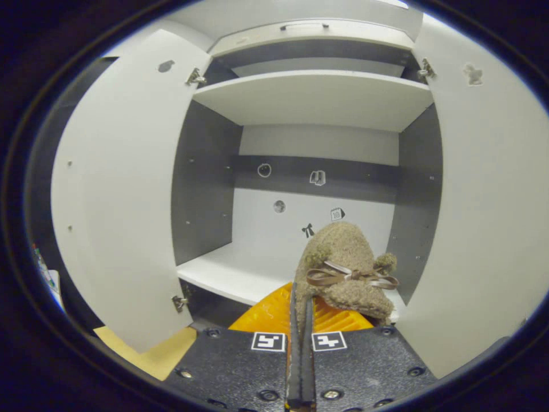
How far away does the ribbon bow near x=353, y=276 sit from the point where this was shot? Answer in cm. approximately 11.1 centimetres
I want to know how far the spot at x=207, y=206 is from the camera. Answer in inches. approximately 18.5 inches
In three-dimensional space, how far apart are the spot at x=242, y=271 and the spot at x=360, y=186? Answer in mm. approximately 399 millimetres
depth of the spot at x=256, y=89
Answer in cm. approximately 30.1 centimetres
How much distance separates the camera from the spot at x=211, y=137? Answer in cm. approximately 43.3 centimetres
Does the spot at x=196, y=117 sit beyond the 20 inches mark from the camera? no
